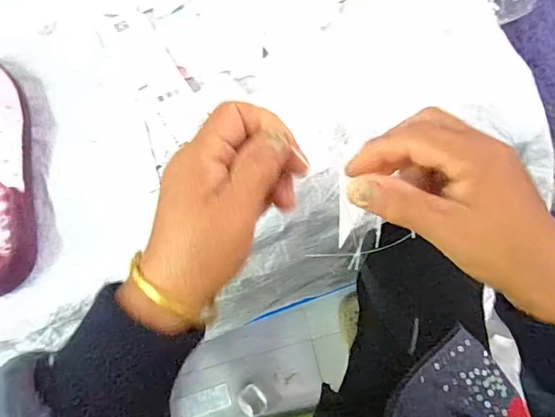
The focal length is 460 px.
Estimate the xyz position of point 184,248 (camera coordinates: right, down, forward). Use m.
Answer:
(-0.048, 0.020, 0.245)

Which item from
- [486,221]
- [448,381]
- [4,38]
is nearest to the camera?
[486,221]

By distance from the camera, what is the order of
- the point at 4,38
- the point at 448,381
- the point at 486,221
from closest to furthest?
the point at 486,221 < the point at 448,381 < the point at 4,38

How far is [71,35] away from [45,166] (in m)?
0.150

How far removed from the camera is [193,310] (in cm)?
26.1

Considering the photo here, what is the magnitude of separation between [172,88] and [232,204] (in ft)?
0.775

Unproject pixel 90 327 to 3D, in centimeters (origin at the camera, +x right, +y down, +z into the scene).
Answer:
(-10.5, 6.7, 26.8)

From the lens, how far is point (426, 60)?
0.421 m

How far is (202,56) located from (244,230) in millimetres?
277

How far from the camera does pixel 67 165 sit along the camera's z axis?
1.420ft

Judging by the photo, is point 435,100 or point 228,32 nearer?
point 435,100

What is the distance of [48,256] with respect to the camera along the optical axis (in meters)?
0.403

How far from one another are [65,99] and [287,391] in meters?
0.627

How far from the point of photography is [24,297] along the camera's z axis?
400mm

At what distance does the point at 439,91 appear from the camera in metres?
0.418

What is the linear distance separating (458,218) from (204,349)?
74.3 cm

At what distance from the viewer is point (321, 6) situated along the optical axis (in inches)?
18.52

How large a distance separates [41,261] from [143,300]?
194 millimetres

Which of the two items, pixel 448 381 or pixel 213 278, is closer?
pixel 213 278

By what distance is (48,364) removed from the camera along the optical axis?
0.855ft

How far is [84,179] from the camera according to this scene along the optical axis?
0.427 meters

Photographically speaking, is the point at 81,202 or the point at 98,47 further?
the point at 98,47

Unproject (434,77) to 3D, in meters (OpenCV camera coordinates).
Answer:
(0.145, -0.121, 0.419)
